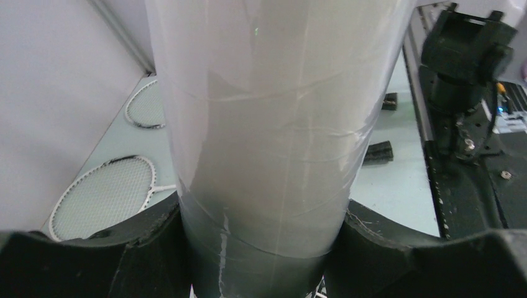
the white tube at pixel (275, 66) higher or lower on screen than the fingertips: higher
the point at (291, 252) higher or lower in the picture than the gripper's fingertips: lower
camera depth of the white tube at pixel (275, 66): 5.2 cm
